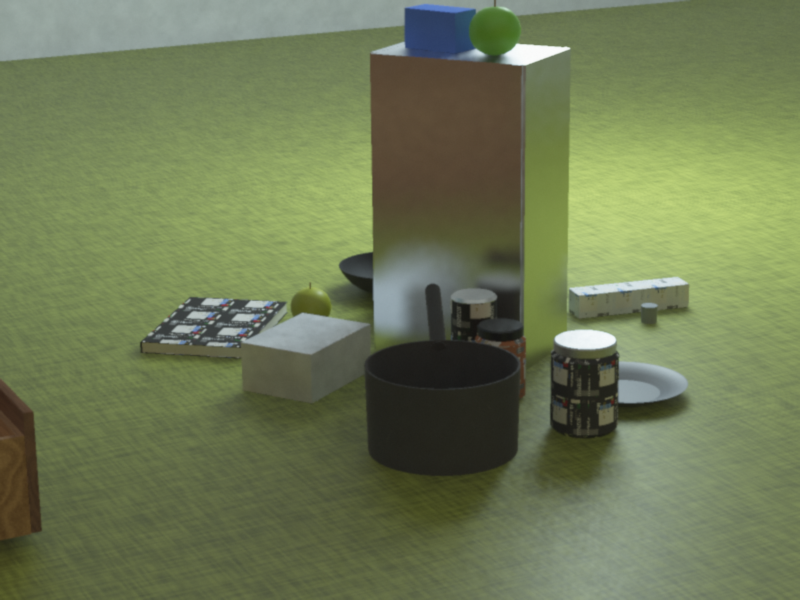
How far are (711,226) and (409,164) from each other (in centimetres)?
97.4

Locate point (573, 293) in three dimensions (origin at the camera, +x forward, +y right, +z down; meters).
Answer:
(3.022, 0.274, -0.010)

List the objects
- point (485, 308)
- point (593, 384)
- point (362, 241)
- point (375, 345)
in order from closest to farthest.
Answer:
point (593, 384)
point (485, 308)
point (375, 345)
point (362, 241)

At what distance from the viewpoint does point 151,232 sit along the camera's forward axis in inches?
140.18

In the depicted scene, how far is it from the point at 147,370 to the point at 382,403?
528 mm

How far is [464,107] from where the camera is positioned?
8.849 feet

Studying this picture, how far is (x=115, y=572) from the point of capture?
212.4 centimetres

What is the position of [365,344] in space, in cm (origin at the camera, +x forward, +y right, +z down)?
(275.4, -5.0, 6.4)

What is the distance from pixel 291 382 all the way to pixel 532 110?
0.507 m

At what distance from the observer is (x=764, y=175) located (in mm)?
3952

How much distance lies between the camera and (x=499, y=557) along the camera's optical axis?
2.151 meters

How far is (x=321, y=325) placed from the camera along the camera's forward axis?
2.753 meters

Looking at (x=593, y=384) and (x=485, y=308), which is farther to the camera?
(x=485, y=308)

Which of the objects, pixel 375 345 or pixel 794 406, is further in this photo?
pixel 375 345

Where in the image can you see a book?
(212,327)

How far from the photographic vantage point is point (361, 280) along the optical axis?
310.5 cm

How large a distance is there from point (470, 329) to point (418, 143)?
28.0cm

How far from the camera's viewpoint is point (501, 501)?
2306mm
